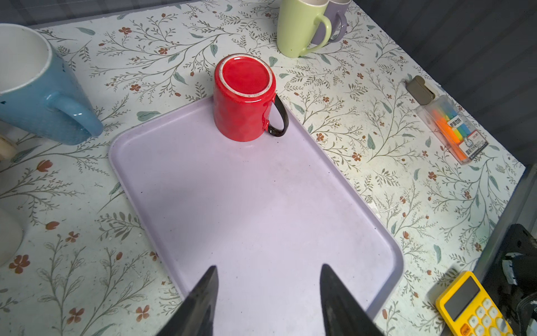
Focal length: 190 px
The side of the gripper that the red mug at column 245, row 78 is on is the left.
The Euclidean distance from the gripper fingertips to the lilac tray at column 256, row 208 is 7 inches.
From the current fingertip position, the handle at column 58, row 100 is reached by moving 8 inches to the left, 2 inches up and 5 inches forward.
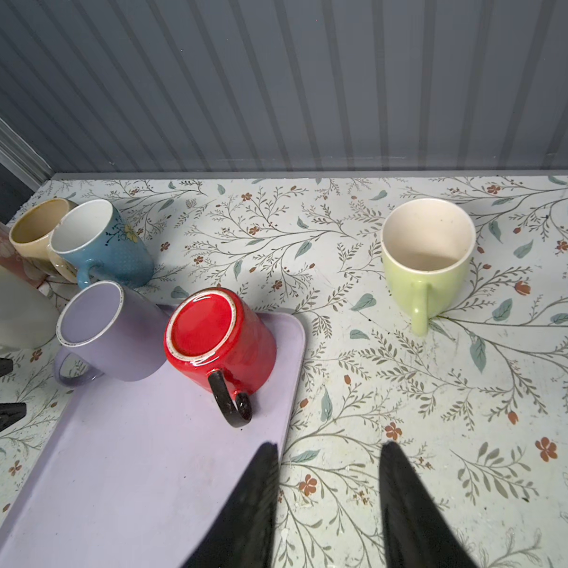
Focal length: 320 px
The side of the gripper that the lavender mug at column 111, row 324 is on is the left.
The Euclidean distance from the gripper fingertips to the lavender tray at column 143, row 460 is 13 inches.
